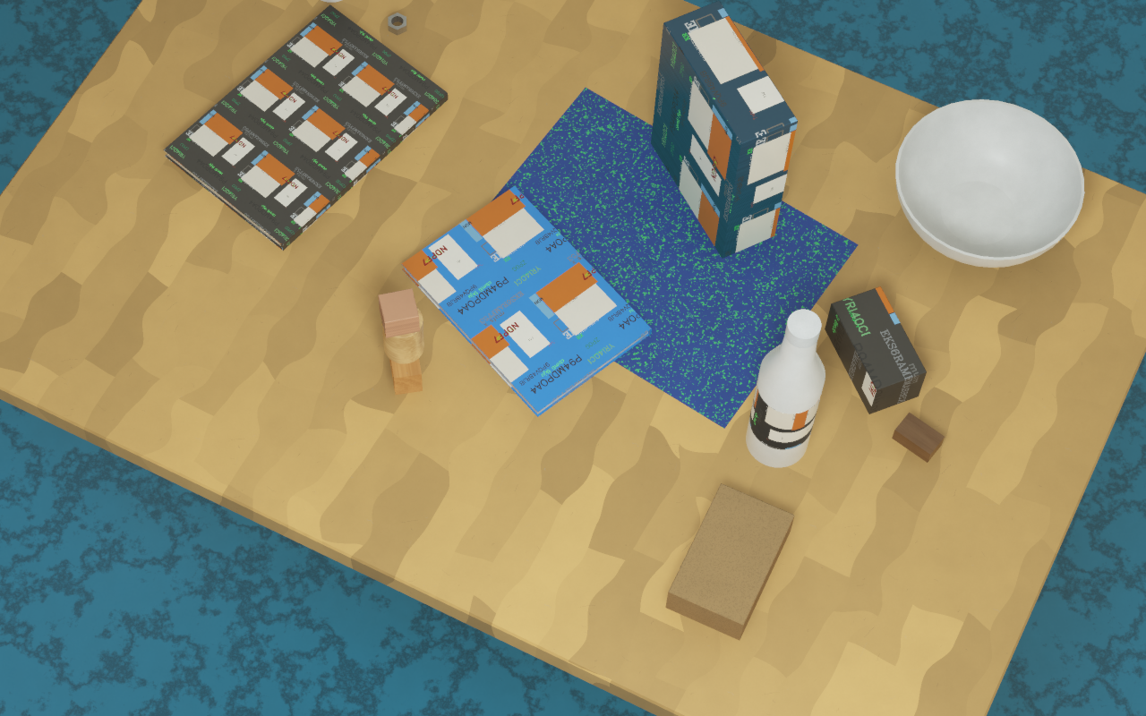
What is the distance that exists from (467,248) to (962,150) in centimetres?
51.7

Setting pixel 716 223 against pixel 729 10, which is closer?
pixel 716 223

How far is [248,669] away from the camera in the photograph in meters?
3.035

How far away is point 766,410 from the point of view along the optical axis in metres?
2.190

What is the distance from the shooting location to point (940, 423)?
2306 mm

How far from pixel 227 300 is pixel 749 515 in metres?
0.561

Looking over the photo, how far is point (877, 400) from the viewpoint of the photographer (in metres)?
2.286

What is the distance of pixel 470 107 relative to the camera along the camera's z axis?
2463mm

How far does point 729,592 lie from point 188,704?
42.12 inches

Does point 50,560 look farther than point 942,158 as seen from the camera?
Yes

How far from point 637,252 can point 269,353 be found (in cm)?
37.9

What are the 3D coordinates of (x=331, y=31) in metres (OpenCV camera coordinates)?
(-0.252, -0.341, 2.488)

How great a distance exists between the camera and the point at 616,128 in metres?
2.456

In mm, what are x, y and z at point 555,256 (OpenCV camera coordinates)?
(-17, -101, 2368)

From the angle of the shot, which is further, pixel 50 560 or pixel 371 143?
pixel 50 560

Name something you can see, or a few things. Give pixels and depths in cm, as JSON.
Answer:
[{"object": "box", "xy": [875, 350], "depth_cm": 228.2}]

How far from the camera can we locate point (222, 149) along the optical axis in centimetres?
241.6

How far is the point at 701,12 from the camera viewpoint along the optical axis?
226.9 cm
